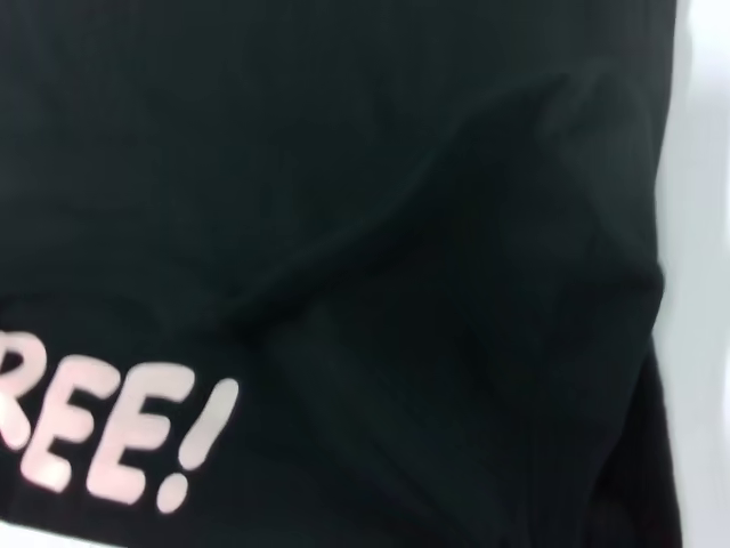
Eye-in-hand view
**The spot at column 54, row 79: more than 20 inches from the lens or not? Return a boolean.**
false

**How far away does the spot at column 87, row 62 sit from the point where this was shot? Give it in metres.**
about 0.355 metres

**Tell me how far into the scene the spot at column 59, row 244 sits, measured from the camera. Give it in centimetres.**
about 34.1 centimetres

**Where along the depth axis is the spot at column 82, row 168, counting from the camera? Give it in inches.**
about 13.7 inches

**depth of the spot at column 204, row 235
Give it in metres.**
about 0.328 metres

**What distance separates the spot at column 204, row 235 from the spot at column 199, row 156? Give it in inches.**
about 1.6 inches

